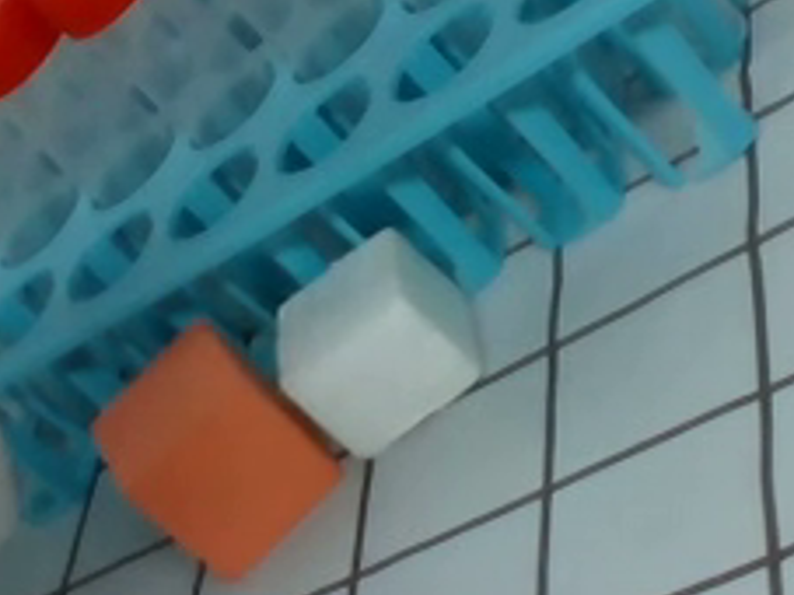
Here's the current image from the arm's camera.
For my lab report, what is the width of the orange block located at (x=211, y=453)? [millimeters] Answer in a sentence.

The width of the orange block located at (x=211, y=453) is 47 millimeters.

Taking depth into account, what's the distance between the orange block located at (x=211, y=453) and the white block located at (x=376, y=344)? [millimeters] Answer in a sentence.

Measured point to point, the orange block located at (x=211, y=453) and the white block located at (x=376, y=344) are 41 millimeters apart.

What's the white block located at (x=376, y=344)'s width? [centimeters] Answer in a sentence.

A gripper closing on the white block located at (x=376, y=344) needs an opening of about 4.1 centimeters.

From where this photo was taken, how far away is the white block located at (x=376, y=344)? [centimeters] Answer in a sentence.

The white block located at (x=376, y=344) sits 42.5 centimeters from the camera.

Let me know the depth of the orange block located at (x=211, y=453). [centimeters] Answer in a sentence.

In this image, the depth of the orange block located at (x=211, y=453) is roughly 43.3 centimeters.

